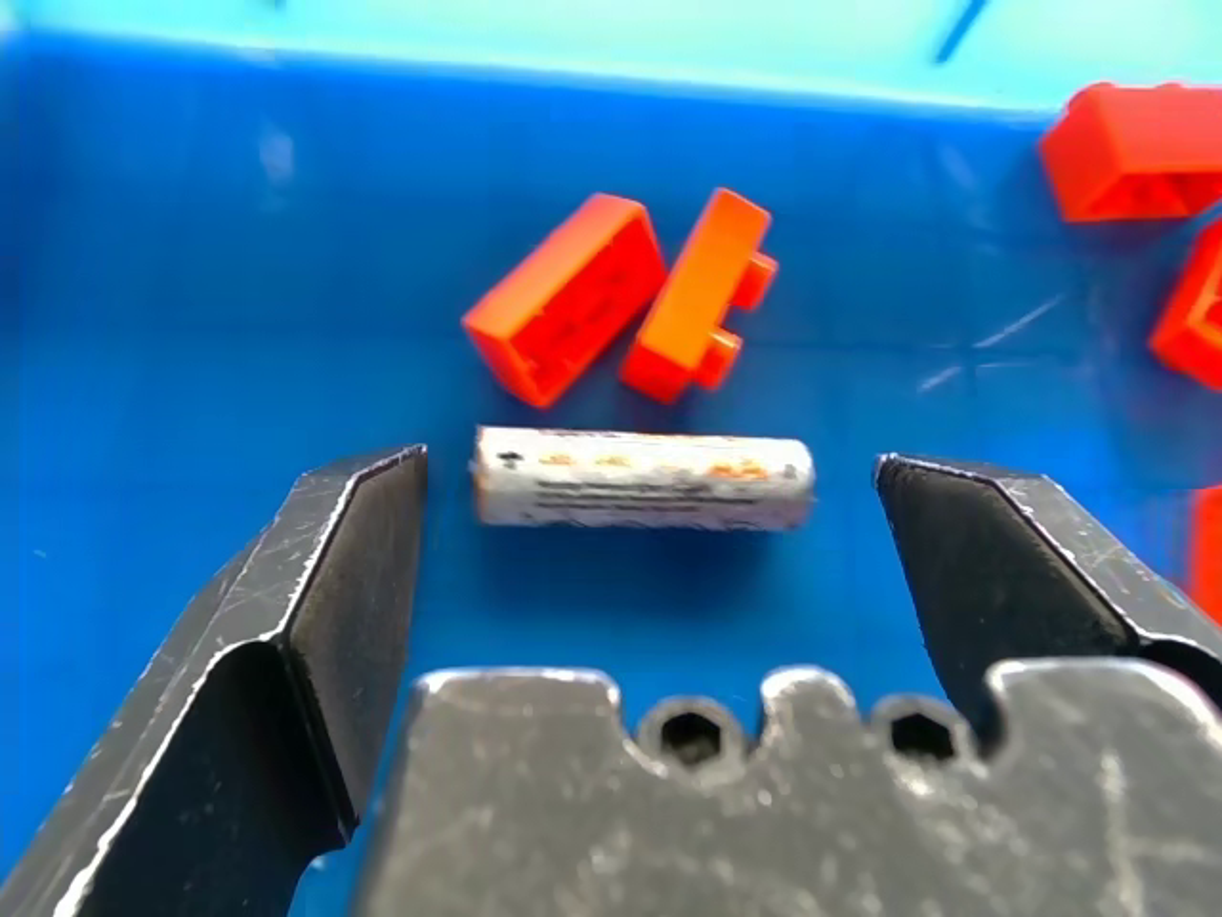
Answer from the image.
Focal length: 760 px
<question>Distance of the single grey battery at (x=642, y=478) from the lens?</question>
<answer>12.4 centimeters</answer>
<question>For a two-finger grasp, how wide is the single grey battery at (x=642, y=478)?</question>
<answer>1.6 centimeters</answer>
